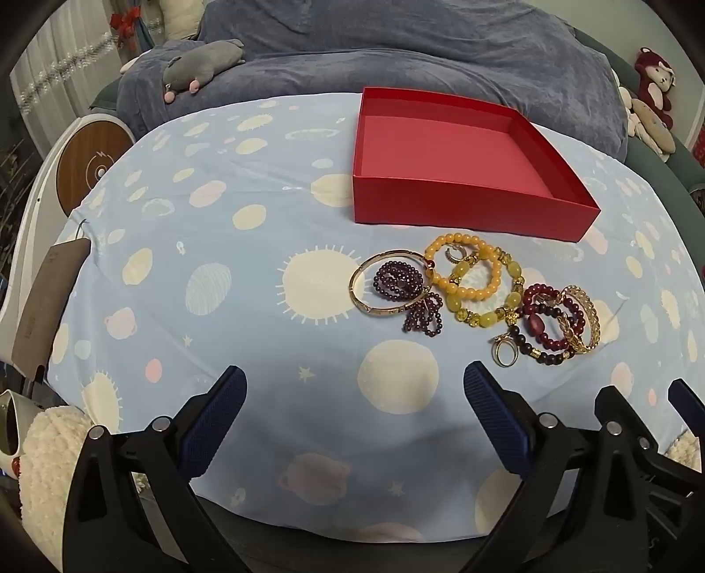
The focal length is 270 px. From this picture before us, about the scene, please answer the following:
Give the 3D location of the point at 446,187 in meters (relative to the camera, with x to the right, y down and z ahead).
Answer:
(0.072, -0.076, 0.191)

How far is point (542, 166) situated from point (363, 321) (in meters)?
0.308

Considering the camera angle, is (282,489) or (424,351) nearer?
(282,489)

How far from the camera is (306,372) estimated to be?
0.164 m

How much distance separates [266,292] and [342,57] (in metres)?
1.048

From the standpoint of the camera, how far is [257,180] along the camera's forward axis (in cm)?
27.1

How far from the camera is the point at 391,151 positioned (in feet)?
0.953

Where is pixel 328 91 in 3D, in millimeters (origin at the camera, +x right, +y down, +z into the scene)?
(-79, -639, 719)

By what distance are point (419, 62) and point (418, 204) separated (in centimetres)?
91.7

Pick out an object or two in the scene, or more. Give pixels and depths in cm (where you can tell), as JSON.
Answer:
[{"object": "pale blue sheet", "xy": [220, 212], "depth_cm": 24.6}, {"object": "shallow rectangular red cardboard box", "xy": [463, 207], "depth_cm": 20.5}, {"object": "grey plush toy", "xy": [202, 61]}]

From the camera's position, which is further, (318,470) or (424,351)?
(424,351)

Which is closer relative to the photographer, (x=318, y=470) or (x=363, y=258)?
(x=318, y=470)

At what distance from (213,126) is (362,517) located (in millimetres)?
564

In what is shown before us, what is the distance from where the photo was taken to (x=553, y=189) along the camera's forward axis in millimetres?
245

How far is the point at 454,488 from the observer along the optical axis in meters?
0.118

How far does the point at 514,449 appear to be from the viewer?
0.203 ft

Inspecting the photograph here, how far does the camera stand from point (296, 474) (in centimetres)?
12.8

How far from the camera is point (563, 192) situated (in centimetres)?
22.3
